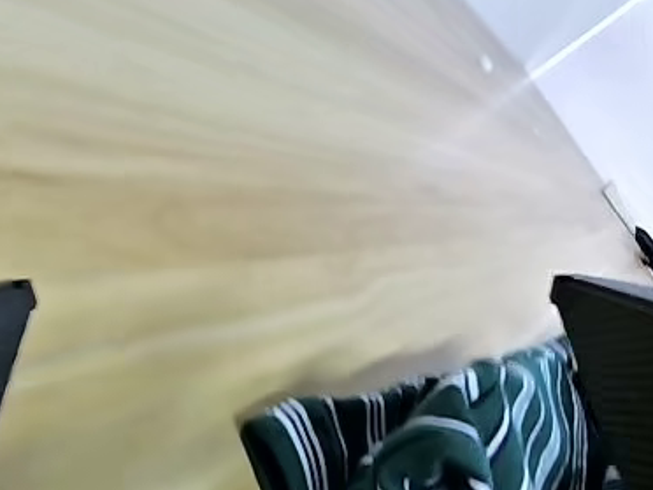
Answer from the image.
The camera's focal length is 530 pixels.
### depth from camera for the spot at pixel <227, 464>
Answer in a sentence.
In camera coordinates, the spot at pixel <227, 464> has a depth of 5.2 inches.

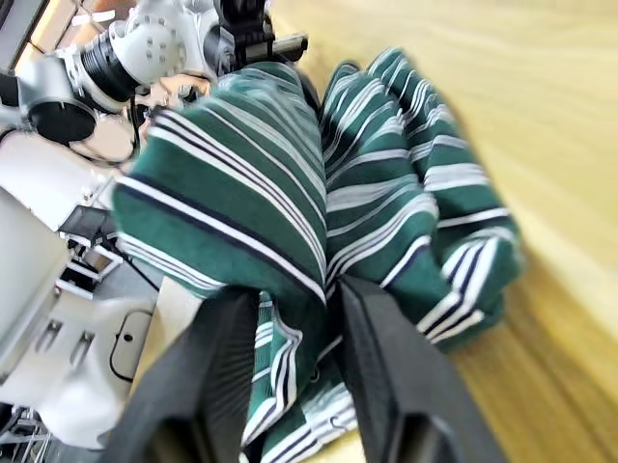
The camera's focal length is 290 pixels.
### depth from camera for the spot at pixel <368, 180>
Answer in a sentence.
In camera coordinates, the spot at pixel <368, 180> has a depth of 6.2 inches.

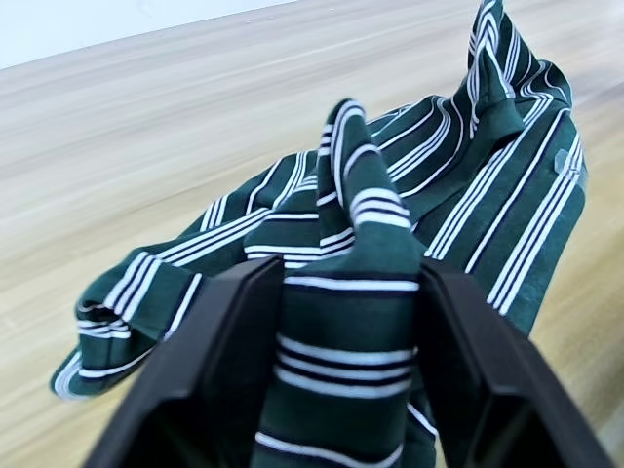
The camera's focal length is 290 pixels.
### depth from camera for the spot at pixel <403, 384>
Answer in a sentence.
In camera coordinates, the spot at pixel <403, 384> has a depth of 3.0 inches.

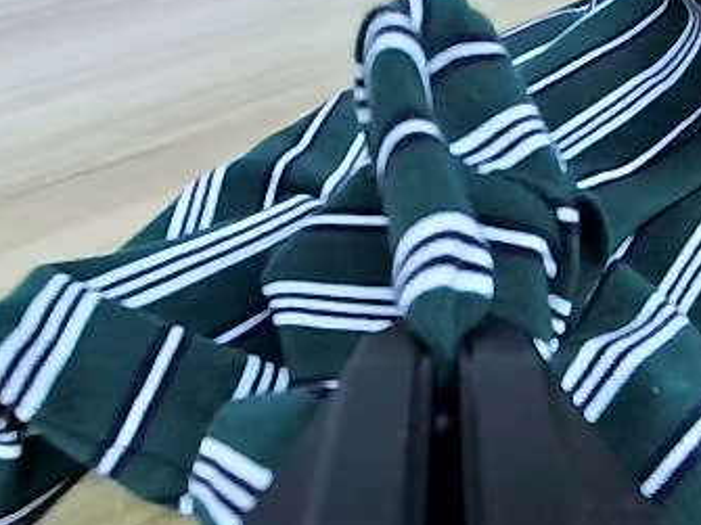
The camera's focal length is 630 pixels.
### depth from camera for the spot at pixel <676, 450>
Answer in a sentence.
In camera coordinates, the spot at pixel <676, 450> has a depth of 4.3 inches.

